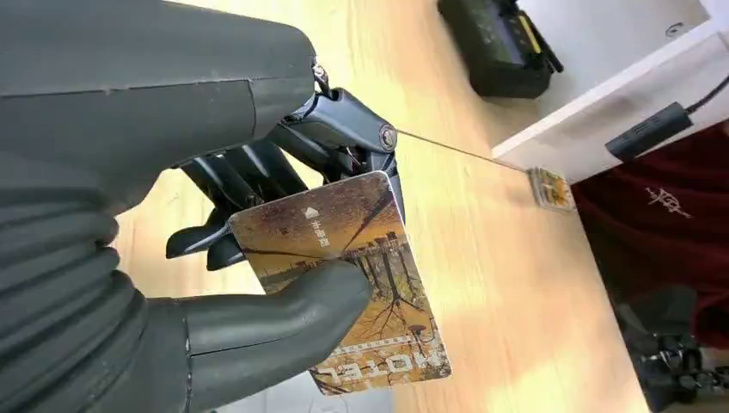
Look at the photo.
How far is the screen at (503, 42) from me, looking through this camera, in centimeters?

40.7 cm

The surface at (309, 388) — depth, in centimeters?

19.9 cm

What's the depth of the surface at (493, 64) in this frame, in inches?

15.4 in

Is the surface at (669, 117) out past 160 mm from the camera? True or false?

true

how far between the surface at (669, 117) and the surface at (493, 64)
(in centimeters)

16.8 cm

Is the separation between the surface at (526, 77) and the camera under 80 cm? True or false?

true

